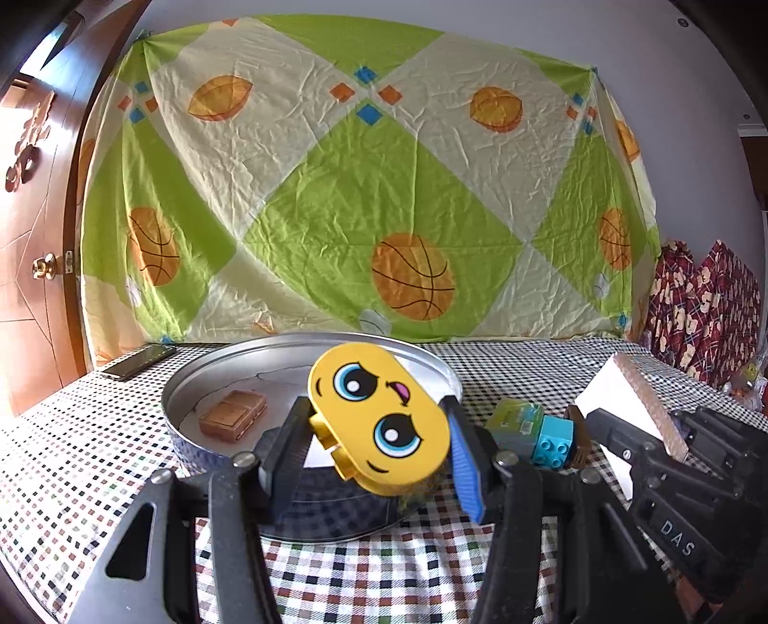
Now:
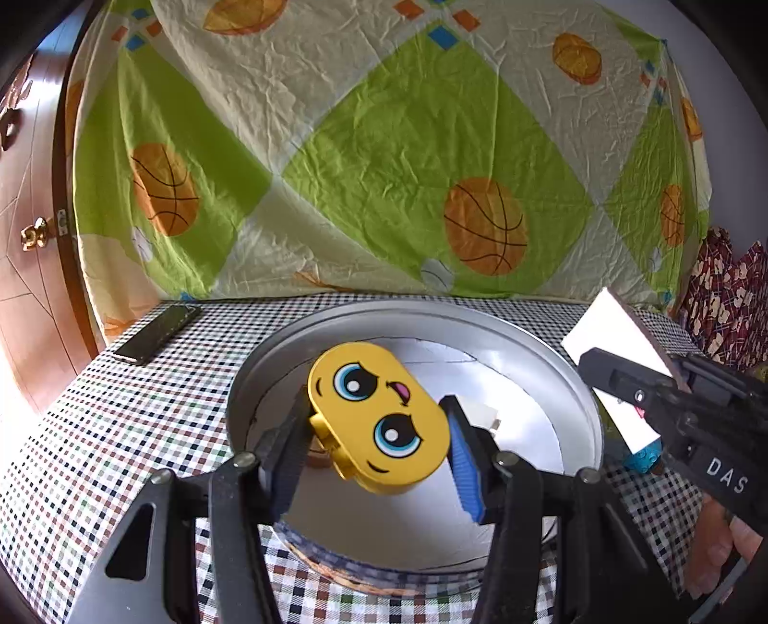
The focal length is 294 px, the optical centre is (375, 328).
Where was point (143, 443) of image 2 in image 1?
[112, 424]
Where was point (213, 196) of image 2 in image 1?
[190, 255]
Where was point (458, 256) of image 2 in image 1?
[389, 304]
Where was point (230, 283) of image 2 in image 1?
[201, 329]
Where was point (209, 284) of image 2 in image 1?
[184, 329]
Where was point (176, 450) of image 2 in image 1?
[135, 429]
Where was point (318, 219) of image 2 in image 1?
[272, 278]
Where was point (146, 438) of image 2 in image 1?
[115, 422]
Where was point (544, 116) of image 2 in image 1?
[461, 170]
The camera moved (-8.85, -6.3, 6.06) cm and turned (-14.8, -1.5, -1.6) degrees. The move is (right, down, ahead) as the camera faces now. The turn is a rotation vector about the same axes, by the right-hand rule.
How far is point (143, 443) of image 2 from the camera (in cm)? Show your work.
Same point in image 1: (112, 424)
Lens distortion: too large to triangulate
Depth ≈ 18.9 cm
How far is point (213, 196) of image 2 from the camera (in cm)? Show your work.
Same point in image 1: (190, 255)
Lens distortion: too large to triangulate
Depth ≈ 36.4 cm
